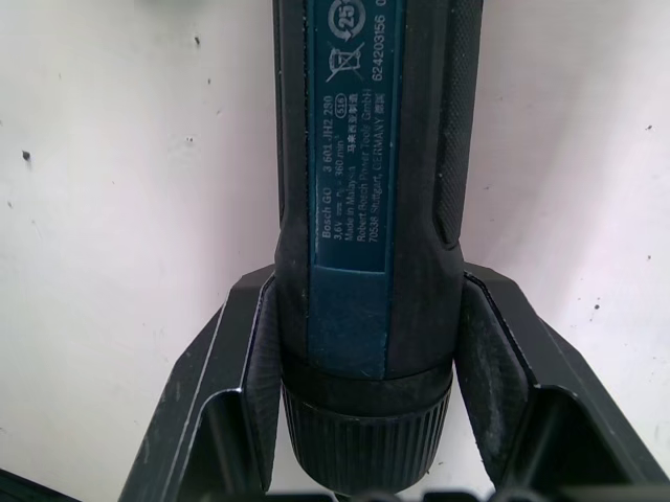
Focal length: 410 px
**Next: the point at (391, 131) or the point at (307, 470), which is closer to the camera? Tell me briefly.**
The point at (391, 131), I think.

**Give me the range from the camera to the point at (328, 85). Tell me briefly.**
Its depth is about 2.5 inches.

**I want to know how far the point at (410, 419) is from the camera. Tell me briefly.**
The depth is 3.1 inches.

**For this image, determine the depth of the point at (605, 145). Tell me briefly.**
Somewhere near 3.2 inches.

**Checking: how far is the point at (497, 363) from my camera right now? Tell me briefly.**
Close to 2.6 inches.

**What is the distance between the camera and the point at (637, 46)? Tell me briefly.**
Around 2.9 inches.

